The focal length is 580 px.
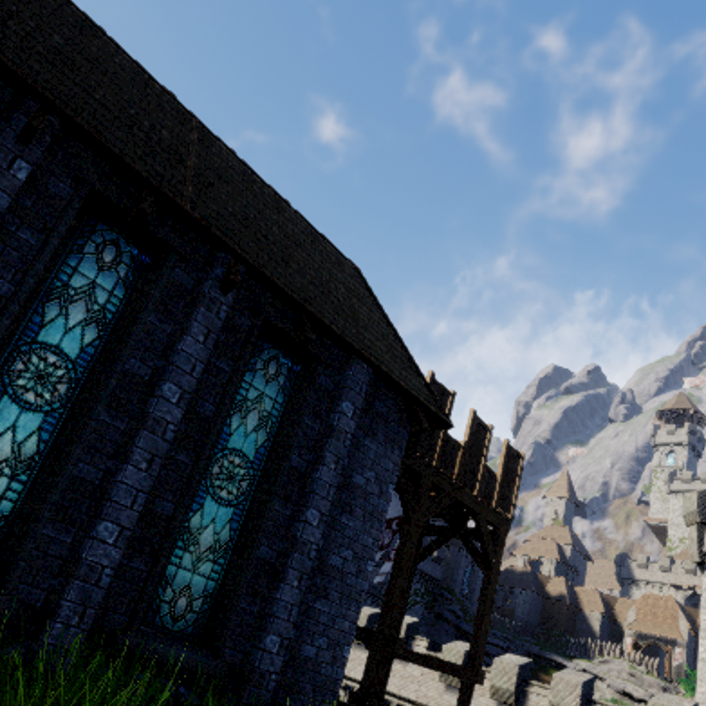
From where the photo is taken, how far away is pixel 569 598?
70978mm

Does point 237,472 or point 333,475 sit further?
point 333,475

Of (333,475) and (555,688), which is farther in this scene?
(555,688)

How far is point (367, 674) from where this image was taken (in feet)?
40.7

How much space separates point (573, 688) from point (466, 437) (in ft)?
54.3

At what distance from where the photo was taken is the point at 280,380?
9.47 m

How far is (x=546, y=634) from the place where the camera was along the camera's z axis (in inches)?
2722

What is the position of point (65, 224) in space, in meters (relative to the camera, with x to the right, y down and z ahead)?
(-3.55, -1.54, 7.02)

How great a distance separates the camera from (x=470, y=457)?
16139 mm

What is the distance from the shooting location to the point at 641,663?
199 ft

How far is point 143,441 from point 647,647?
8459cm

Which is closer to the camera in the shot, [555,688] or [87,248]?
[87,248]

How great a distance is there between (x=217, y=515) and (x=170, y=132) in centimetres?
614

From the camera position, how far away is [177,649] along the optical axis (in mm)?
7080

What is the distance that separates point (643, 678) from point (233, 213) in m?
66.6

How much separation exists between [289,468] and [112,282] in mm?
3807

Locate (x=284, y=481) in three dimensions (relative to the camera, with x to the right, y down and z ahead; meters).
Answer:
(-1.11, 2.05, 8.88)

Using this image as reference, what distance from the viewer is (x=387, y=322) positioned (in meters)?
12.7

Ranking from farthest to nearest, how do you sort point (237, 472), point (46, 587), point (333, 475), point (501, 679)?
1. point (501, 679)
2. point (333, 475)
3. point (237, 472)
4. point (46, 587)

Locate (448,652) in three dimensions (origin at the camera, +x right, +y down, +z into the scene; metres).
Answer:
(4.93, 15.84, 29.41)

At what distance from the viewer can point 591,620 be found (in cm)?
7043

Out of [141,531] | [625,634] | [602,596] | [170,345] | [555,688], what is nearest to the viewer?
[141,531]

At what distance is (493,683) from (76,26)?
1172 inches
